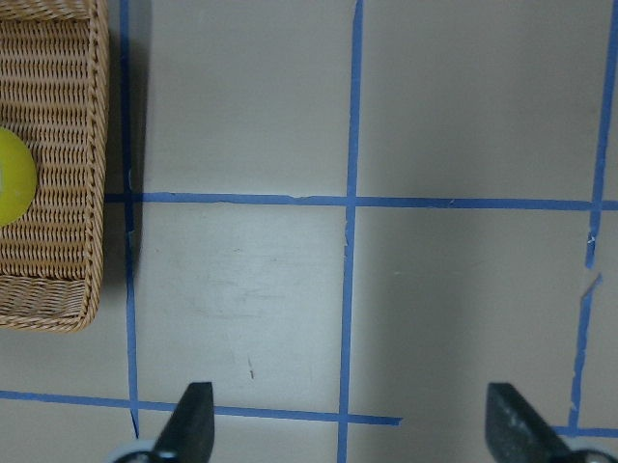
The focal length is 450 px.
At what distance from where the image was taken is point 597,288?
449 millimetres

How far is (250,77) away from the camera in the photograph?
45.8 cm

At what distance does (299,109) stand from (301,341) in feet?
0.813

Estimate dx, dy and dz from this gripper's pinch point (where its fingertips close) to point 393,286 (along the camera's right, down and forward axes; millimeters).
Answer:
(73, 1, 310)

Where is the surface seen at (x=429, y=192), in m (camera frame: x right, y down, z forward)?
(0.118, -0.039, 0.454)

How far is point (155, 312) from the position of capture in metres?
0.500

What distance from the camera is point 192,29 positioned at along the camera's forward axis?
1.503ft

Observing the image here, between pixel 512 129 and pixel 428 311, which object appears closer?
pixel 512 129

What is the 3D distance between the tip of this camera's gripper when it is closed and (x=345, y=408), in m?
0.359

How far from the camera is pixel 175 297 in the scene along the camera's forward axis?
0.496 m

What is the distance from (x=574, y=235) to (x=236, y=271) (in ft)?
1.144

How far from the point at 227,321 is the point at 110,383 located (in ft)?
0.530

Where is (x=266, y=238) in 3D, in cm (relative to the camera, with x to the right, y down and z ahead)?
(-5.1, 0.9, 47.8)

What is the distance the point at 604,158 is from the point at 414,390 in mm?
302

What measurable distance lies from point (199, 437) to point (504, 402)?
0.090 meters

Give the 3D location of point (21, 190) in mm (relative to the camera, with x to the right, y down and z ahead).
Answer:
(-299, -41, 457)

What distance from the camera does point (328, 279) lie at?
47.6 cm

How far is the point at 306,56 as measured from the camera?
45.0cm

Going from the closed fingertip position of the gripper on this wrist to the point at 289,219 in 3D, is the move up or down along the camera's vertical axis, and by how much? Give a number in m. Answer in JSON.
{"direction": "up", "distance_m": 0.070}

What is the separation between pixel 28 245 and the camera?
49.2 cm

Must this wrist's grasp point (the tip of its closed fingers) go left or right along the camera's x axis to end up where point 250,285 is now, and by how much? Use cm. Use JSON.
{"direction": "left", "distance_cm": 8.0}

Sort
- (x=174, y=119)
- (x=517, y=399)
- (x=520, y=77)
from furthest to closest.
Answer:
1. (x=174, y=119)
2. (x=520, y=77)
3. (x=517, y=399)

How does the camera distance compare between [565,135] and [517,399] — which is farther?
[565,135]

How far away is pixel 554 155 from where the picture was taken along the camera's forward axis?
0.438 metres

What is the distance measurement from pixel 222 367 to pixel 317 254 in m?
0.169

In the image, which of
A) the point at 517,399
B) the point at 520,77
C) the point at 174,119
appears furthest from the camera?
the point at 174,119

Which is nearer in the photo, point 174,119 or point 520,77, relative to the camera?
point 520,77
